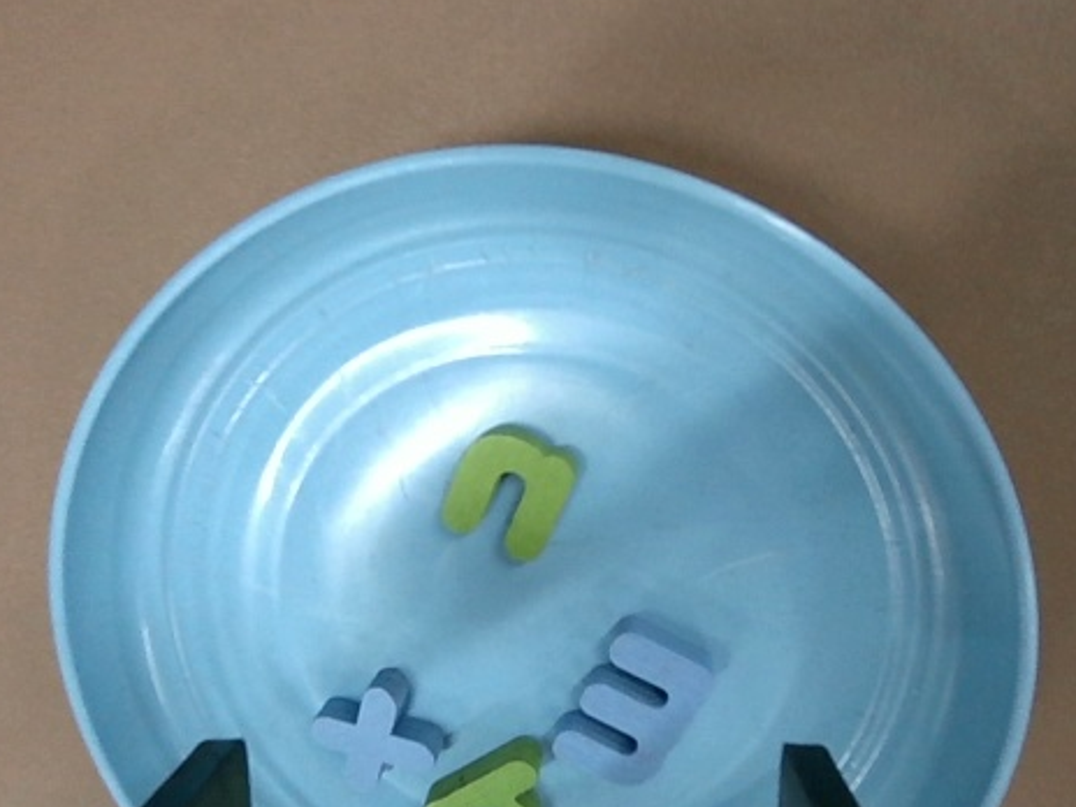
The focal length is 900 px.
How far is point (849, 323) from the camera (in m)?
0.161
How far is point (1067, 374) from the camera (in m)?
0.179
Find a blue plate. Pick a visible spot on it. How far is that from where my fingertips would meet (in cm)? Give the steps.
Where the fingertips would meet: at (514, 794), depth ≈ 16.4 cm
Blue plate: at (938, 471), depth ≈ 16.9 cm
Forward = object depth − fingertip depth = 16.9 − 16.4 = 0.5 cm
Right of the fingertips ≈ 7.9 cm
Down from the fingertips ≈ -5.9 cm
Distance = √(forward² + right² + down²) = √(0.5² + 7.9² + (-5.9)²) = 9.9 cm
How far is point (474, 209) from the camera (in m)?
0.167
